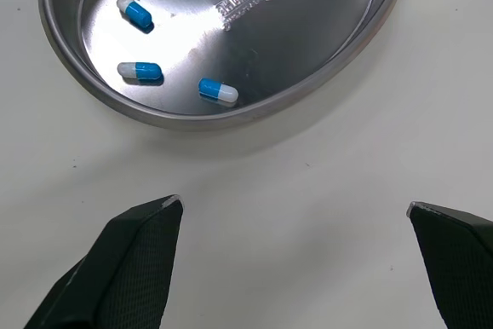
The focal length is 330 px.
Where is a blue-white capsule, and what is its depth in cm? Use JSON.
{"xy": [210, 89], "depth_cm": 15.4}
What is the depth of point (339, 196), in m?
0.159
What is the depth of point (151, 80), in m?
0.155
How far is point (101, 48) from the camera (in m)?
0.153
